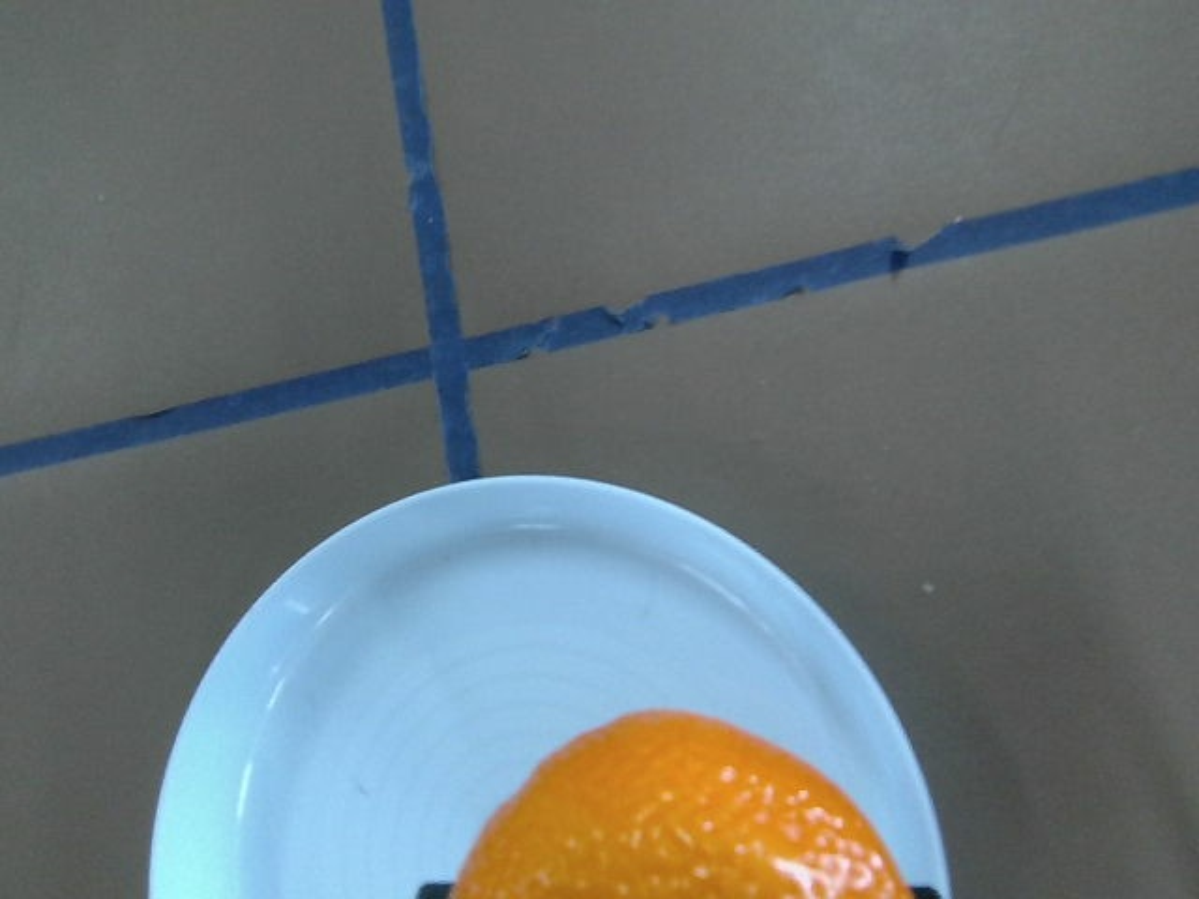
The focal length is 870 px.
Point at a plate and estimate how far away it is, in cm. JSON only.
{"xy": [484, 618], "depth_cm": 22.8}
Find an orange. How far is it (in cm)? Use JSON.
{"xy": [664, 804], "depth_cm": 12.1}
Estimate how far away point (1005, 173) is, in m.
0.23
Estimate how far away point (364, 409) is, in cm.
25.3
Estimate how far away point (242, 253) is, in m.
0.27
